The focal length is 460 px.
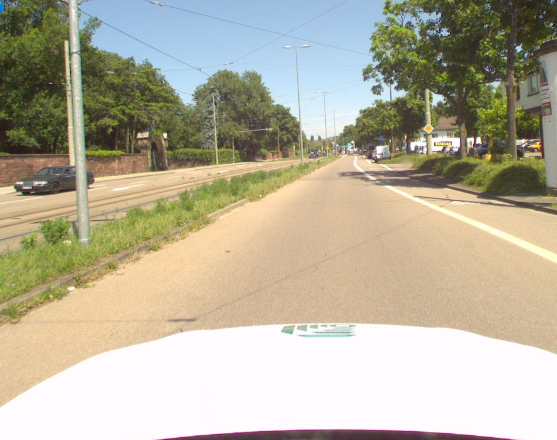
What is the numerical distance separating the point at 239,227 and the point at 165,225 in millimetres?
1488

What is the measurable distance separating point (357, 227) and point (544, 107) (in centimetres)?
672

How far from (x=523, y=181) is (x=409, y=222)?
609 centimetres

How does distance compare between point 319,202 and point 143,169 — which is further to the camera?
point 143,169

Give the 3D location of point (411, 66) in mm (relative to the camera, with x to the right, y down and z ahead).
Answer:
(7554, -8515, 24670)

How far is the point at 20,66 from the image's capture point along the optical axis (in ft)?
153

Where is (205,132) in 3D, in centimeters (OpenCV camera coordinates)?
(-1188, -1435, 7535)

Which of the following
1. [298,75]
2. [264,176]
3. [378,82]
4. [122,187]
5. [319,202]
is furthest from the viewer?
[298,75]

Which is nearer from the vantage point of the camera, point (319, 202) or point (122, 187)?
point (319, 202)

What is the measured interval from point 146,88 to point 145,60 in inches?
378

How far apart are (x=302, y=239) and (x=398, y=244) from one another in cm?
171

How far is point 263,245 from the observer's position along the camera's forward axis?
304 inches

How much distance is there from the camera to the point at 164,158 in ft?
173

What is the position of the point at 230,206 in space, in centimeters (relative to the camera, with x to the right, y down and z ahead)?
(-128, -38, 1247)

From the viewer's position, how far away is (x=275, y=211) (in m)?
11.9

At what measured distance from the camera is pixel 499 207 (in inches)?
435

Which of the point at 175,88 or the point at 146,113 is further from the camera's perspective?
the point at 175,88

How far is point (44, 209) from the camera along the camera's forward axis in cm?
1690

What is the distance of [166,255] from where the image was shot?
23.9ft

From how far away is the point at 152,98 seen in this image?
4908 cm

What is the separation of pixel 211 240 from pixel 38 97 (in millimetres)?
39448

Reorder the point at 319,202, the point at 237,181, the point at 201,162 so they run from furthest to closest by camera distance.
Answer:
the point at 201,162 > the point at 237,181 > the point at 319,202

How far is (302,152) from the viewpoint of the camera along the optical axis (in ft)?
122
